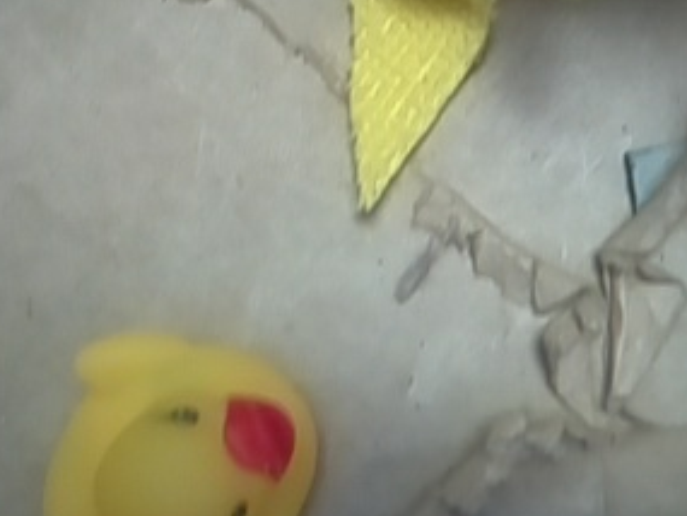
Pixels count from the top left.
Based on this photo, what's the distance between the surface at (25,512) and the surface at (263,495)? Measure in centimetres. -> 4.1 cm.
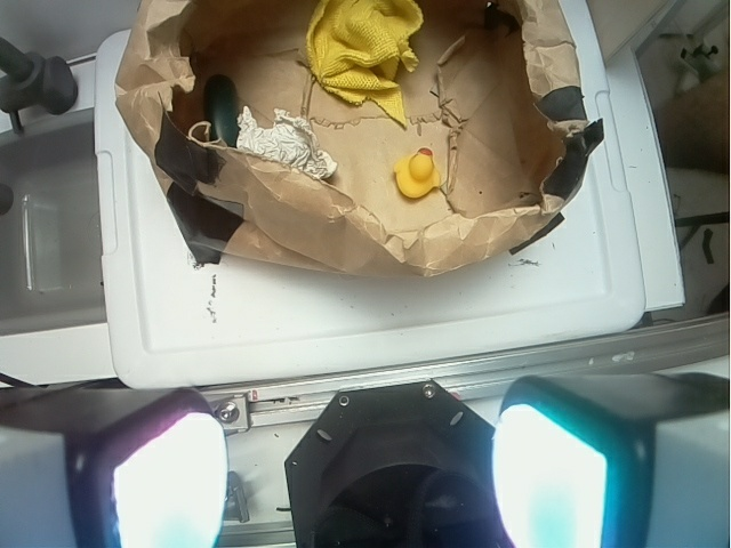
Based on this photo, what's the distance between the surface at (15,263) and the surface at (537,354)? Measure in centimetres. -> 47.2 cm.
